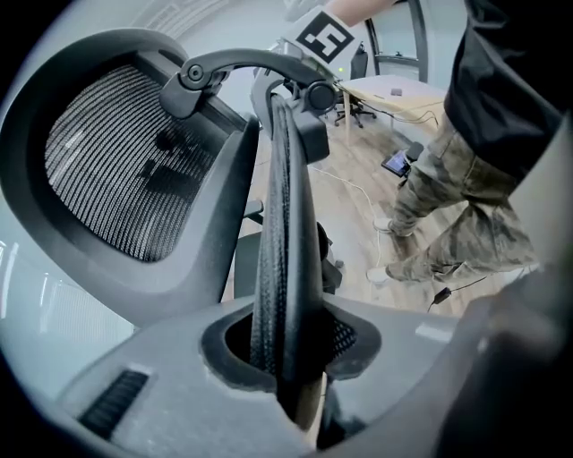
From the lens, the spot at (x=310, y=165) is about 5.4 feet away.
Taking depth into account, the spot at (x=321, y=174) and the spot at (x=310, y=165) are 0.8 feet apart.
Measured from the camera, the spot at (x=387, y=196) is 3.5 feet away.
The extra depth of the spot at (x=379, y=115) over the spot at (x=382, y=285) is 2.7 feet.
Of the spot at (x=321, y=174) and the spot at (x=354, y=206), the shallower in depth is the spot at (x=354, y=206).
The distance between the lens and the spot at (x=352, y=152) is 4.8 feet.
